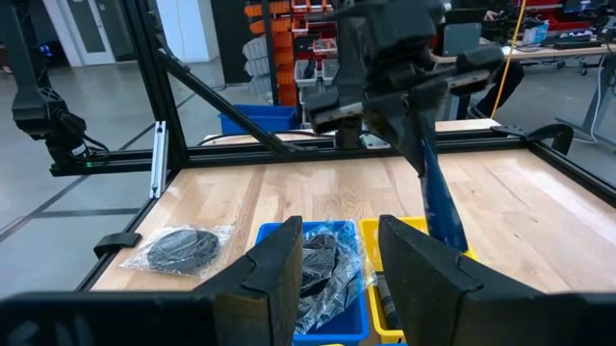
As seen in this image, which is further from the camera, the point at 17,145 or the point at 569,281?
the point at 17,145

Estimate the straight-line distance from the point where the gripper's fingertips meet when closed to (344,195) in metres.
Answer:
0.43

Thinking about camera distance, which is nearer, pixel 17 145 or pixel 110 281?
pixel 110 281

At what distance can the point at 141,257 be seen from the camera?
1.393 feet

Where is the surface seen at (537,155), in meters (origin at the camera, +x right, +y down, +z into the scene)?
(0.447, -0.036, 0.603)

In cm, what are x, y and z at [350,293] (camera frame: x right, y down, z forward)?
(3.8, 11.0, 28.4)

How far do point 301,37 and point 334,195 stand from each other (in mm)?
1864

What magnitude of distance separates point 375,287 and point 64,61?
6645 mm

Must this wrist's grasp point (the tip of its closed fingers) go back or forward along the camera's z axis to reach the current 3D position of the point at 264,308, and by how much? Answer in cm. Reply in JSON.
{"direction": "back", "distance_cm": 5.4}

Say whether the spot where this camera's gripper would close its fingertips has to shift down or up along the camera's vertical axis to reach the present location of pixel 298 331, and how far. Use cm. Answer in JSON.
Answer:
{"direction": "down", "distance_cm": 12.8}

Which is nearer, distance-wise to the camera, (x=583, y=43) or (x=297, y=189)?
(x=297, y=189)

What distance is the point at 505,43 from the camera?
2054 millimetres

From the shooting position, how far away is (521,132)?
0.64 meters

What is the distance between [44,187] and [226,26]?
278.5 cm

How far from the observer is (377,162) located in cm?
62.6

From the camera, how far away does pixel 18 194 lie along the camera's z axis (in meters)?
2.33

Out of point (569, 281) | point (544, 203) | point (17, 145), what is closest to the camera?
point (569, 281)

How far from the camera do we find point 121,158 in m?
0.69

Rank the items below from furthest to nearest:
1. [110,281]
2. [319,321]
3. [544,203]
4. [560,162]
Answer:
[560,162] → [544,203] → [110,281] → [319,321]

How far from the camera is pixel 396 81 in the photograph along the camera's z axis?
281mm

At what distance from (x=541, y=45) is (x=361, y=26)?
252.9 centimetres

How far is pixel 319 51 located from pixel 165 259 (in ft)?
6.38

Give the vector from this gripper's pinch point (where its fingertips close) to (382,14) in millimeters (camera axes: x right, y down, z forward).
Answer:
(47, -142, 132)

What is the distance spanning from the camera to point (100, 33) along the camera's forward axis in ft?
16.06

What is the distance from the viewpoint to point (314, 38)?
6.986 ft

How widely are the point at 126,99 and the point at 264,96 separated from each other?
91.89 inches

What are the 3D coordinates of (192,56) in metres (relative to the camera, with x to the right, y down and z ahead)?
(-1.868, -1.884, 4.962)
